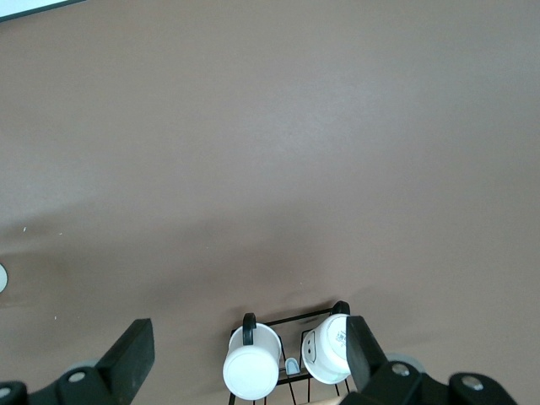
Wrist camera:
The along-axis distance from the fingertips to the cup at column 251, row 362 works out to 292 mm.
To line the gripper up with the cup at column 251, row 362 in its own frame, it must move 209 mm down.
